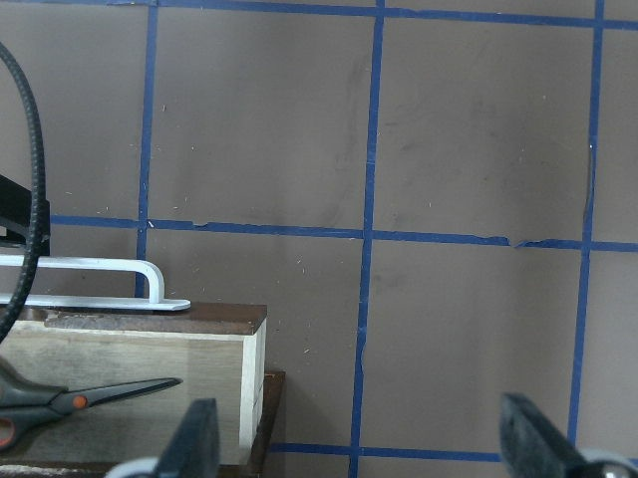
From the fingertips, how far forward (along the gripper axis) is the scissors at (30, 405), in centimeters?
16.6 cm along the approach axis.
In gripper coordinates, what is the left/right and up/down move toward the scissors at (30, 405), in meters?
Move the gripper 0.225 m left and 0.081 m down.
